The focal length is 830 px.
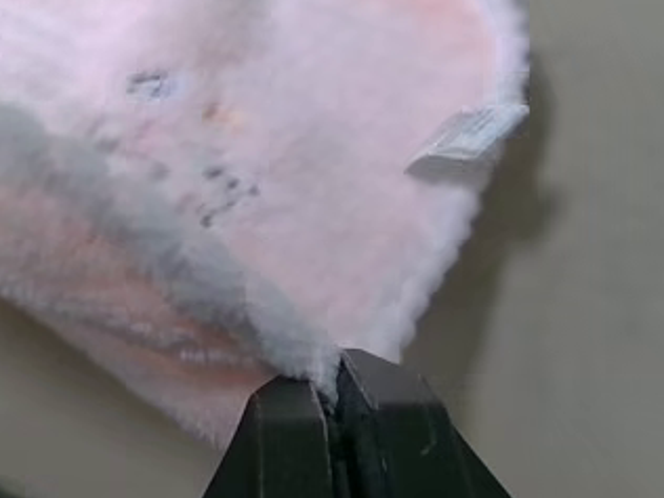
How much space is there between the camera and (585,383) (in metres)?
0.180

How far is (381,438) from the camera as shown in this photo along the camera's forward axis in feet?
0.235

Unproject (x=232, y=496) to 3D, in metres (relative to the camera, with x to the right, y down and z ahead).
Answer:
(-0.008, 0.021, 0.068)

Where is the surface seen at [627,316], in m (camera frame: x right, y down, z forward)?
(0.066, 0.015, 0.191)

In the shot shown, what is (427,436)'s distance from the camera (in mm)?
73

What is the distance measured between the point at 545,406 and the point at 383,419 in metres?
0.109

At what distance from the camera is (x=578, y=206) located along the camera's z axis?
0.204 m

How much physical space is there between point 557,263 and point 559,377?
28 millimetres

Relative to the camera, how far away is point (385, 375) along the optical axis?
3.37 inches

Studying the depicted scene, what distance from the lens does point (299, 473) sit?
0.224ft

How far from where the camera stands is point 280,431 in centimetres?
7.3

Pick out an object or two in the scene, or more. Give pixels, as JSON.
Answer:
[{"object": "sewn tag", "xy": [467, 133]}]

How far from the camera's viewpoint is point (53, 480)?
153 millimetres

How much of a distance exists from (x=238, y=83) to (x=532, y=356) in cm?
8.5
